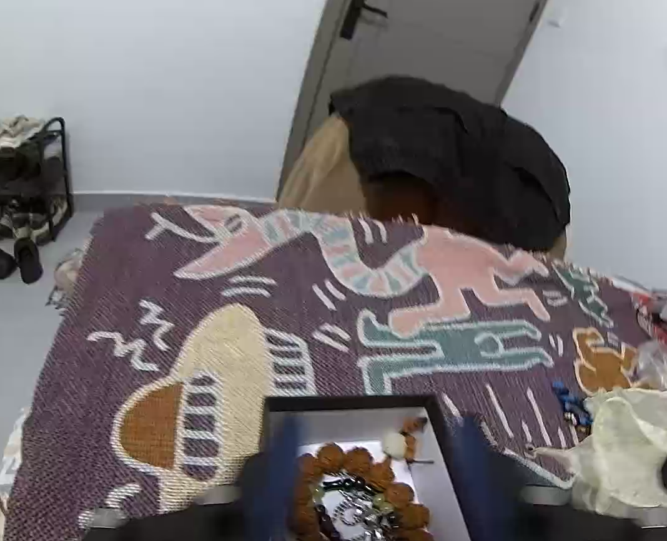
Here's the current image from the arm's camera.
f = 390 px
The surface at (518,16) is how far from the camera? (Unit: millimetres)
1290 mm

The surface at (653,205) is how far from the camera? (Unit: millimetres)
821 mm

The surface at (65,415) is how far from the camera? (Unit: millimetres)
195 mm

The surface at (554,39) is how far from the camera? (Unit: millimetres)
1209 mm

The surface at (181,83) is how far from the camera? (Unit: millimetres)
1339 mm

The surface at (568,242) is how far from the camera? (Unit: millimetres)
1160 mm

Is the surface at (485,486) less than 100 mm out from the lens? Yes or no?
yes

How far from the surface at (485,486) is the surface at (518,16)? (Unit: millimetres)
1868 mm

